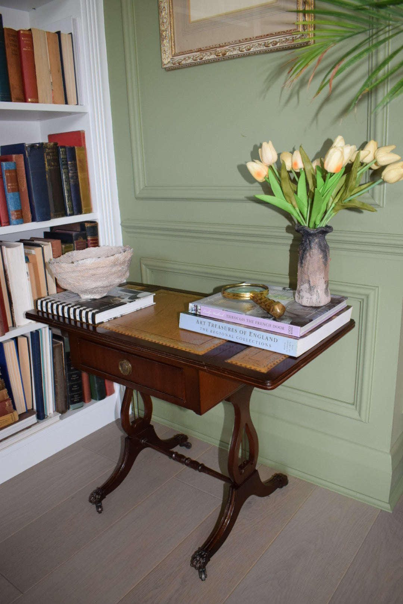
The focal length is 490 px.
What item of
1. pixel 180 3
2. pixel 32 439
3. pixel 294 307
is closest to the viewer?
pixel 294 307

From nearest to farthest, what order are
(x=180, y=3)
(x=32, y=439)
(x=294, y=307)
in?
1. (x=294, y=307)
2. (x=180, y=3)
3. (x=32, y=439)

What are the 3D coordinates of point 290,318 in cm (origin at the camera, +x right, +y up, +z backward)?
(23, -4, -131)

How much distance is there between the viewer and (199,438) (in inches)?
86.1

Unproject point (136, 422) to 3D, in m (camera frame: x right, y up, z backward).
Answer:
(-0.25, -0.47, -1.94)

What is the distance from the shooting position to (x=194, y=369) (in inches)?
51.3

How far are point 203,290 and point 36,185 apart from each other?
30.0 inches

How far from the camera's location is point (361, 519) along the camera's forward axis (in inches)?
65.8

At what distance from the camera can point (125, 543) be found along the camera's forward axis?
1632mm

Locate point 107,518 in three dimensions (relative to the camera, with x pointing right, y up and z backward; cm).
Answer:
(-33, -77, -175)

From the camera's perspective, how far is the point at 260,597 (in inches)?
55.2

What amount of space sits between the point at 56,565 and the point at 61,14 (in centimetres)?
205

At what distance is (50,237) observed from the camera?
2.14 m

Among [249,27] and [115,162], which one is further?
[115,162]

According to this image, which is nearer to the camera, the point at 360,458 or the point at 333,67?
the point at 333,67

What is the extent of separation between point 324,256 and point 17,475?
1.50m

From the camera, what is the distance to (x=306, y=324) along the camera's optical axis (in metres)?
1.27

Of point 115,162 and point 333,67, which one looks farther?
point 115,162

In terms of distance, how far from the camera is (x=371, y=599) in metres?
1.37

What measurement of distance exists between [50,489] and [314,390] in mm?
1084

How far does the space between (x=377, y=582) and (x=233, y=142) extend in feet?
4.79

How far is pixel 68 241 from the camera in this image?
2.08 meters

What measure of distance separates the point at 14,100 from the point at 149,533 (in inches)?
63.9
